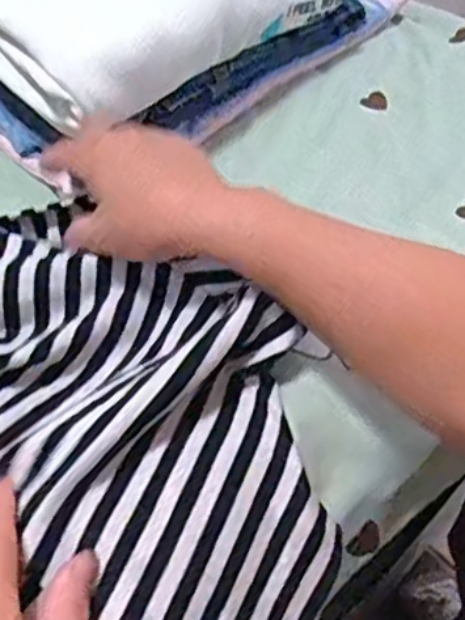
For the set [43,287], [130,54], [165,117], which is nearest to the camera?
[43,287]

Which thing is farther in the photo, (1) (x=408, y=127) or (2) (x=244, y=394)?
(1) (x=408, y=127)

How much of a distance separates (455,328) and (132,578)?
0.204 m

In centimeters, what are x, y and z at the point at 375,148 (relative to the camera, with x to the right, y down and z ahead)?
(11.3, -12.8, 59.9)

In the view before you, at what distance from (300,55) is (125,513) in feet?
1.405

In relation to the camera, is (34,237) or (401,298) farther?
(34,237)

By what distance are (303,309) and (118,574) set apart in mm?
168

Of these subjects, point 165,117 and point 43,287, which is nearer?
point 43,287

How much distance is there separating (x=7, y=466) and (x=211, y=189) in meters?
0.188

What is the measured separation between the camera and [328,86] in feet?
2.109

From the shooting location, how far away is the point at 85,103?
51.3 cm

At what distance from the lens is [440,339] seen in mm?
363

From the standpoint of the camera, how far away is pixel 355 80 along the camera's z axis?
64.1cm

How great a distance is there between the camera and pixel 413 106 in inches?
24.45

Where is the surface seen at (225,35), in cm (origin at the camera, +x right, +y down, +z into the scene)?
(-0.5, -20.5, 57.1)

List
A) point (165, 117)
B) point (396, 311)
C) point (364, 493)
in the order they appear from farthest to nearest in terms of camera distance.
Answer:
point (165, 117) → point (364, 493) → point (396, 311)

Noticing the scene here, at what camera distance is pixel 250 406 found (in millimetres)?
431

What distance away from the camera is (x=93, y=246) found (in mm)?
468

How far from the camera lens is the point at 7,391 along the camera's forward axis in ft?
1.495

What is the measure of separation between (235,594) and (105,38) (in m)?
0.376

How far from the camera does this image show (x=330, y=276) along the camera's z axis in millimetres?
389

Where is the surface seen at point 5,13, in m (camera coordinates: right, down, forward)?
(-0.162, -0.212, 0.548)

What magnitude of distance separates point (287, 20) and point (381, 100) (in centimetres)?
10.1
